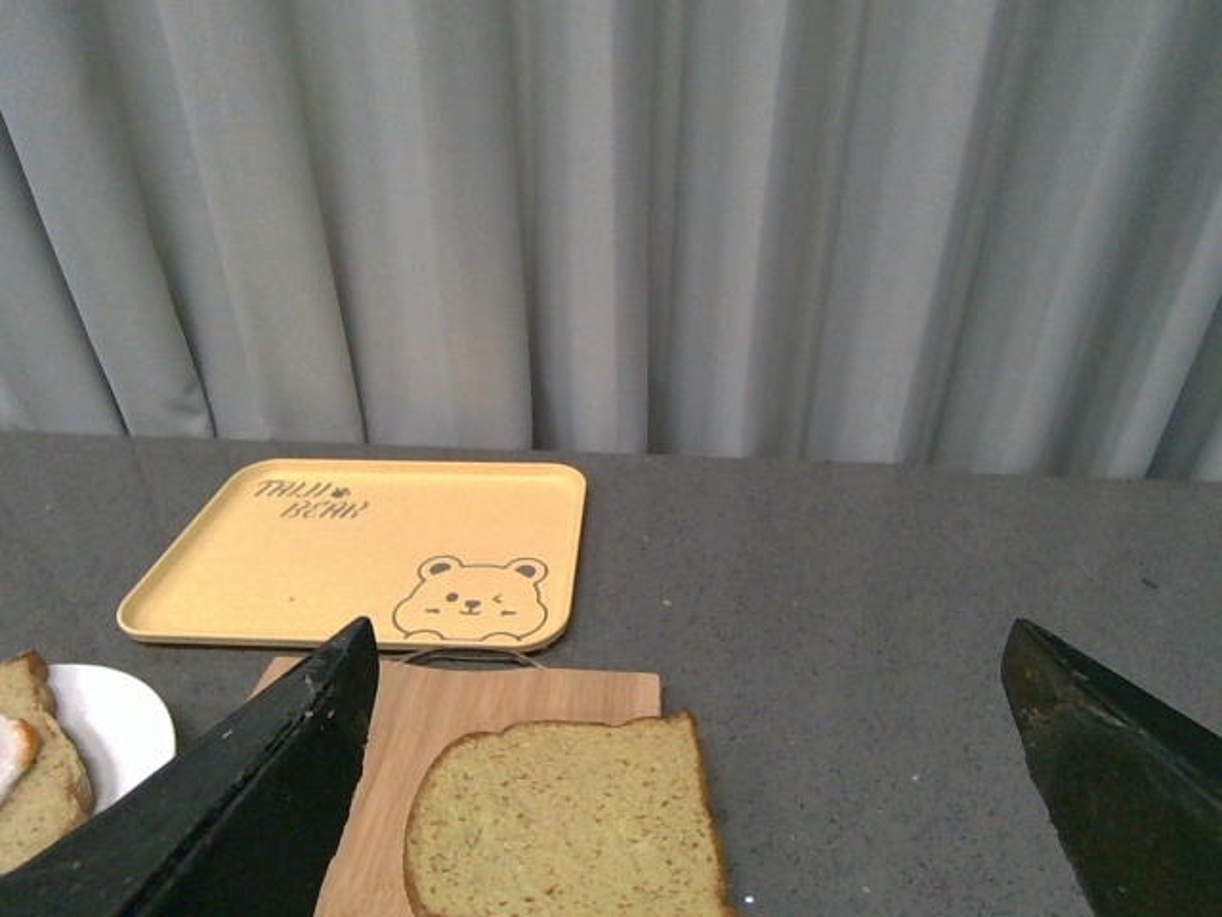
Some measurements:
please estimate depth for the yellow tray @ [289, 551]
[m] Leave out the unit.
0.588
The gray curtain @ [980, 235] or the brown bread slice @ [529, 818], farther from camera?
gray curtain
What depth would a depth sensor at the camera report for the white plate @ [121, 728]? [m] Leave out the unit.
0.410
